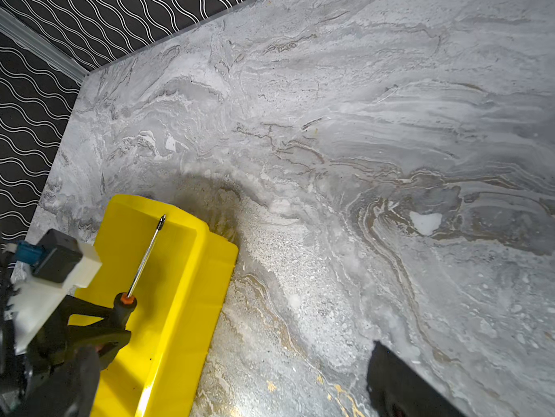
[request] In three-dimensional space, how far apart are point (255, 128) and point (9, 377) (mm)? A rough figure will do. Leave out the unit.
[reply] 336
[request] Check whether the distance from the camera to point (298, 215) is below 500 mm. Write 1 for yes and 0 for no.
[reply] 1
[request] Distance of point (391, 155) from the lens (mm)? A rough figure will do. Leave out the unit.
[reply] 267
[request] What's the depth of point (296, 232) in this frame (mm)? A rough figure will do. Leave out the unit.
[reply] 286
[request] How far is point (298, 215) away from point (308, 255) (mm)? A rough figure will do. Leave out the unit.
[reply] 40
